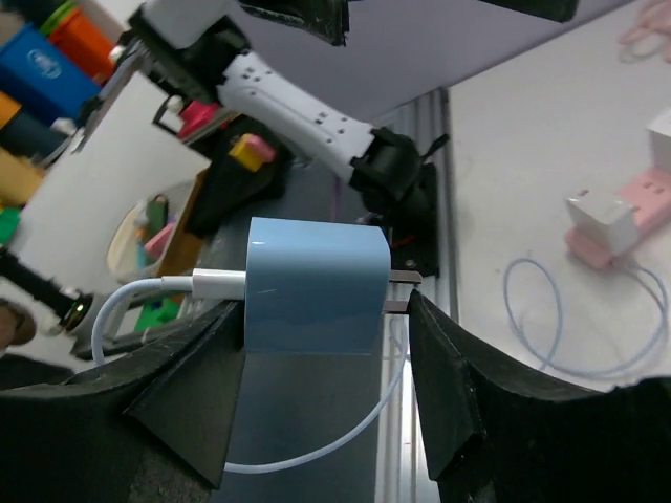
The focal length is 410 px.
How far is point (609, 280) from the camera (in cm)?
40.6
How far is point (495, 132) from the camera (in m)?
0.61
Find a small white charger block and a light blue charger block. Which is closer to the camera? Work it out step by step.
Small white charger block: at (602, 215), depth ≈ 36.0 cm
Light blue charger block: at (318, 275), depth ≈ 11.8 cm
Compare the depths: 11.8 < 36.0
Answer: light blue charger block
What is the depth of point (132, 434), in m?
0.07
